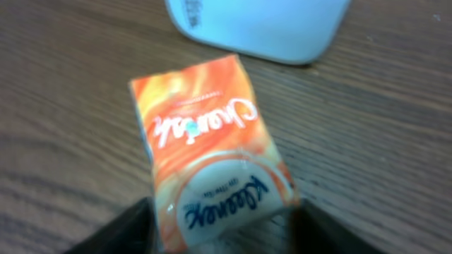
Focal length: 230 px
Width of the orange Kleenex tissue pack please.
~0.047 metres
Distance of the orange Kleenex tissue pack from the lens?
~0.081 metres
Okay, and how long is the orange Kleenex tissue pack?
~0.069 metres
